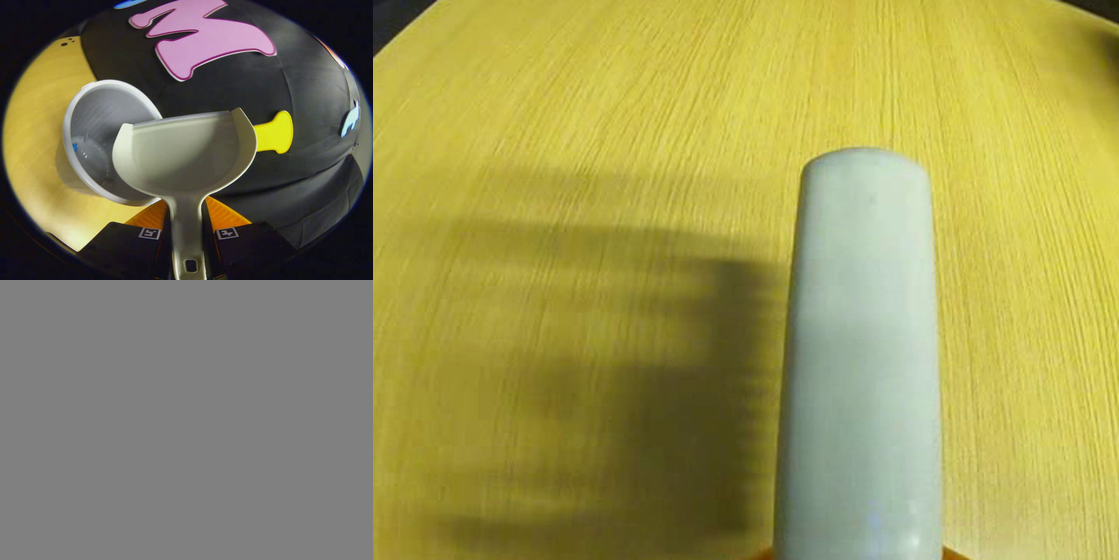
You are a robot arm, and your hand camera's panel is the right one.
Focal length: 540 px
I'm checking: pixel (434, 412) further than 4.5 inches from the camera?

yes

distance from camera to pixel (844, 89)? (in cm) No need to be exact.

32 centimeters

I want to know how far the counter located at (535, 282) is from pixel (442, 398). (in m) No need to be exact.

0.08 meters

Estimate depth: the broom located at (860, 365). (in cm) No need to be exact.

11 centimeters

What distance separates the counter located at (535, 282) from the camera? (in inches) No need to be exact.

10 inches

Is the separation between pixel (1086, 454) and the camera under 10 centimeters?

no

